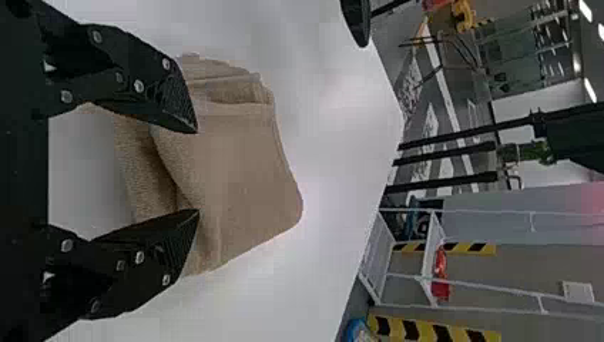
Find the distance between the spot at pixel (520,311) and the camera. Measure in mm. 1604
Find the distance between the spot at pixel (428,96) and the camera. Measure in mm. 4457
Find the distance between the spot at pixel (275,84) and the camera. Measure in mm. 455
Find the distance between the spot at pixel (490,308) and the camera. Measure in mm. 1708
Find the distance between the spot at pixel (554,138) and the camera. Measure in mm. 1674
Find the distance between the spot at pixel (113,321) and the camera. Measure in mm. 245
